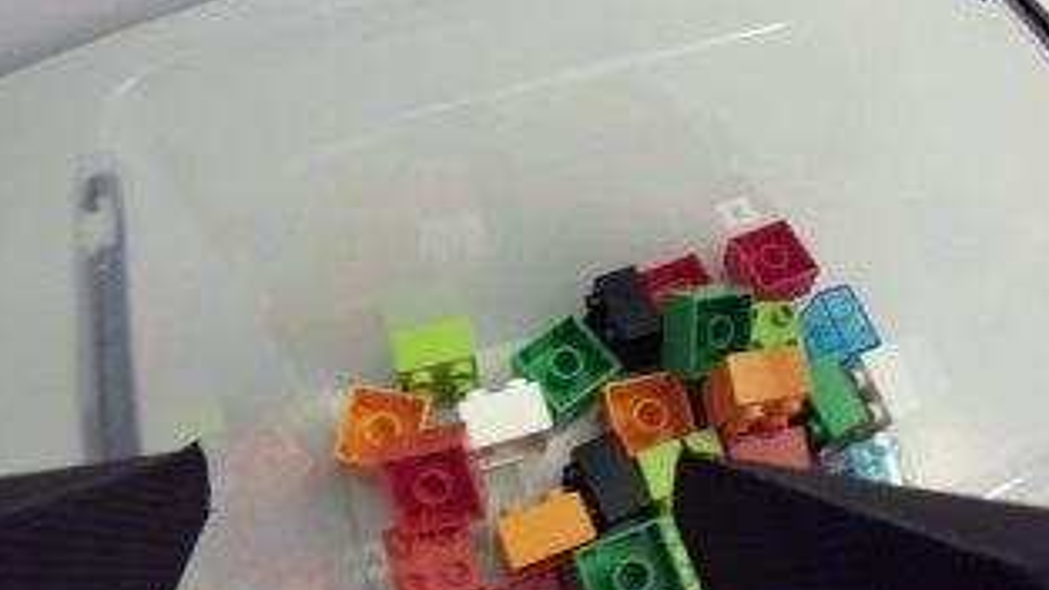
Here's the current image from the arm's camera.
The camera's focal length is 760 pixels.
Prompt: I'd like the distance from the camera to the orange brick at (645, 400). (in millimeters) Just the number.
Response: 279

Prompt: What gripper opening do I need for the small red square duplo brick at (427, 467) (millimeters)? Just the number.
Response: 34

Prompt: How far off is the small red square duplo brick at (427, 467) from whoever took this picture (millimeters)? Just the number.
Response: 262

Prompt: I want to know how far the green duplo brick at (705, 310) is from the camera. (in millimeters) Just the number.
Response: 283

